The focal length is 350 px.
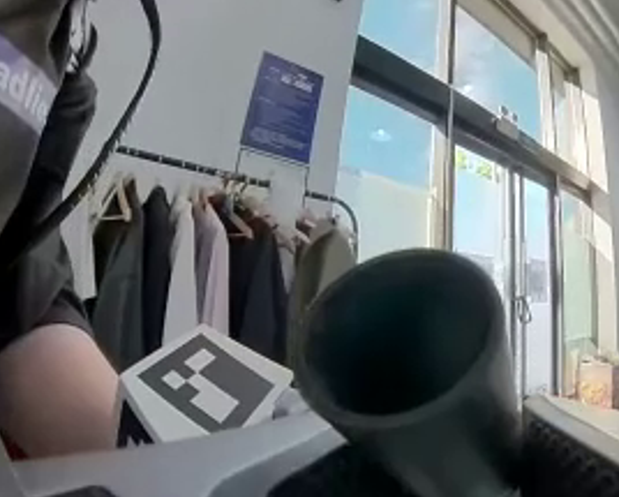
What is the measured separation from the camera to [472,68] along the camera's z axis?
106.88 inches

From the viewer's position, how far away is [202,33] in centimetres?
144.1

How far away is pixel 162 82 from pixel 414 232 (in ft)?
5.407

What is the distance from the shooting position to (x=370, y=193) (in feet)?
7.075

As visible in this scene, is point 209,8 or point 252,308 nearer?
point 252,308

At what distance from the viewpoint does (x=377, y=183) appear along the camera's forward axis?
7.164 ft

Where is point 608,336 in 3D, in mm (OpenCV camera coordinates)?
(3307, 1113, 2945)

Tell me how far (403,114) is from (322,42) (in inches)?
34.26

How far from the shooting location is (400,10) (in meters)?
2.408

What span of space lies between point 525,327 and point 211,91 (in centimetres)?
279.3

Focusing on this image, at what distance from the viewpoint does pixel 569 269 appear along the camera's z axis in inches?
118.67

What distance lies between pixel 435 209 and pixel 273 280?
1633 millimetres

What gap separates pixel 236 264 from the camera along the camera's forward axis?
105.3 centimetres

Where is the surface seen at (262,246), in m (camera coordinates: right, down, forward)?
(-0.135, -0.006, 1.063)

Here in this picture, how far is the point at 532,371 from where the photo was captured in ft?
8.502

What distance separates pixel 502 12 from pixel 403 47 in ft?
6.247

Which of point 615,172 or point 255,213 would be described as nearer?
point 255,213

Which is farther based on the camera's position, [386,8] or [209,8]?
[386,8]

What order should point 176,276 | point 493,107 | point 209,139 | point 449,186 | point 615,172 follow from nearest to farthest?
point 176,276 → point 209,139 → point 449,186 → point 493,107 → point 615,172

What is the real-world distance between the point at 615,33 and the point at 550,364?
4540 millimetres

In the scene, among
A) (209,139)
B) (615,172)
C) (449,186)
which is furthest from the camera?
(615,172)

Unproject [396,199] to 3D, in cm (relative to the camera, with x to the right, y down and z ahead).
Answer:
(54.2, -31.6, 222.8)

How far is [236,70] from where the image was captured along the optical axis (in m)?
1.496
